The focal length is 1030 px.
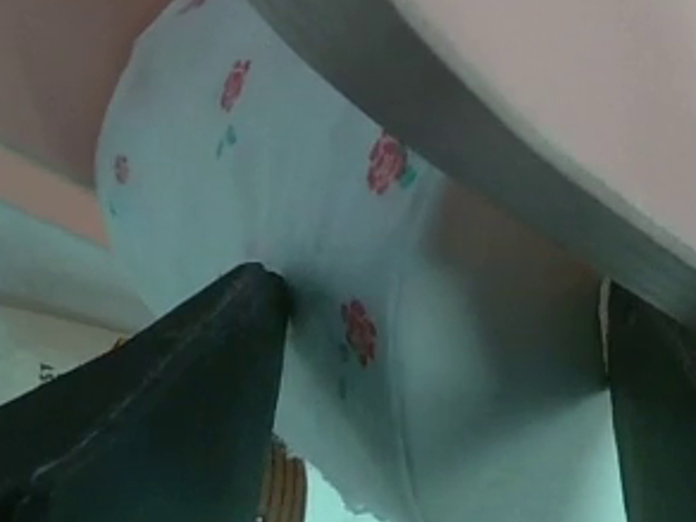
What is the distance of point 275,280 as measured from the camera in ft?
0.487

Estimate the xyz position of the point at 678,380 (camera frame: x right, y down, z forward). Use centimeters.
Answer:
(3.2, 1.2, 9.8)

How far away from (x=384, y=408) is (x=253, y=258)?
36mm

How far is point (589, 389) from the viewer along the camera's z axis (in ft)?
0.466

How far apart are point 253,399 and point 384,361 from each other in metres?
0.018

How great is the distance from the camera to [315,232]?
0.466 ft

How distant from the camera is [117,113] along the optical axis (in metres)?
0.209

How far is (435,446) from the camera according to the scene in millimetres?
133

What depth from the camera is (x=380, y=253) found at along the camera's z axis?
12.8 centimetres

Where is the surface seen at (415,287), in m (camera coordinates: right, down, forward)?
(0.009, 0.003, 0.126)

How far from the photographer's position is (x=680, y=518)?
93mm

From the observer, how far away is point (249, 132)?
0.161 metres

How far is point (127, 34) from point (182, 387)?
0.128 meters

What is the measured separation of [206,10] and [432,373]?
3.74 inches

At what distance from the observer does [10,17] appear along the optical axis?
206mm

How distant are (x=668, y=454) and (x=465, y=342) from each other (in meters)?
0.037

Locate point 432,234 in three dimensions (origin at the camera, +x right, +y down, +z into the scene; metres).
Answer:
(0.011, -0.003, 0.126)
